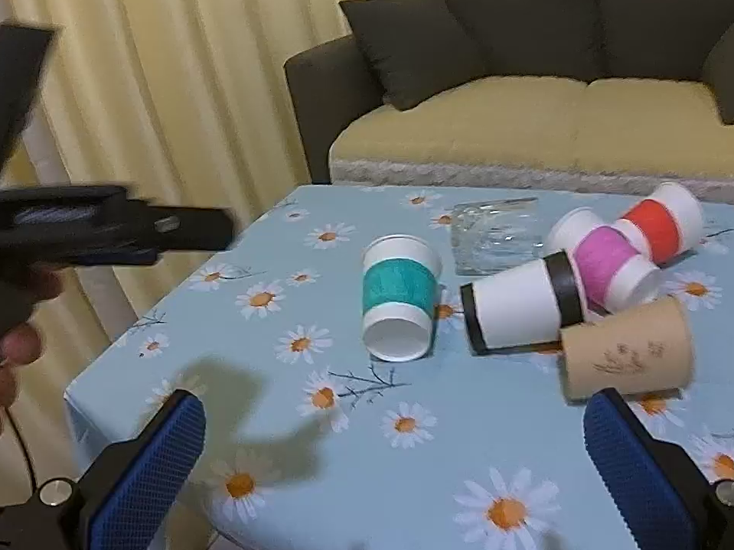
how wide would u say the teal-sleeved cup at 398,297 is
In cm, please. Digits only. 6.5
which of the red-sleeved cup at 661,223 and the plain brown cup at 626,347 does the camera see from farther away red-sleeved cup
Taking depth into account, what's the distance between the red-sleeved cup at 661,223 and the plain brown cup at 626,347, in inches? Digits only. 6.9
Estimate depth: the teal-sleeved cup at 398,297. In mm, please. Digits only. 372
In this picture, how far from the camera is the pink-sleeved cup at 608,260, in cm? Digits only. 35.9
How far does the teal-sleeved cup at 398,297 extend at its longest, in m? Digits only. 0.110
